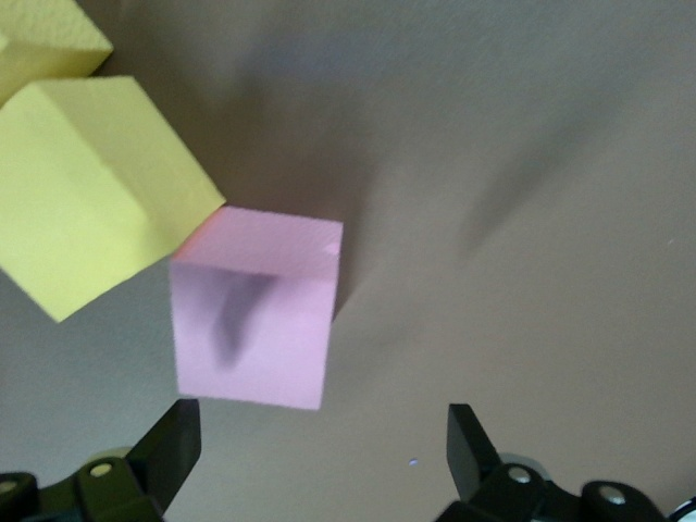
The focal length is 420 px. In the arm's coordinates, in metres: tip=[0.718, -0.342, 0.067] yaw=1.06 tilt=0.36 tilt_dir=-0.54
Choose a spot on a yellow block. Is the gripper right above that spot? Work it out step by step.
Yellow block: at (49, 38)
Going straight down, the gripper lands at: (326, 404)
Offset right in the picture ≈ -0.086 m
Offset up in the picture ≈ 0.137 m
Picture right, in the arm's axes = (cos(yaw), sin(yaw)) = (cos(1.06), sin(1.06)) = (0.489, 0.872)
Picture up, in the arm's axes = (-sin(yaw), cos(yaw)) = (-0.872, 0.489)
Move = offset right · picture right + offset up · picture up = -0.086 · (0.489, 0.872) + 0.137 · (-0.872, 0.489) = (-0.162, -0.008) m
New position = tip + move = (0.718, -0.342) + (-0.162, -0.008) = (0.556, -0.350) m
Distance to move = √((-0.162)² + (-0.008)²) = 0.162 m
Lined up (within 0.02 m)? 0.162 ≥ 0.02, so no
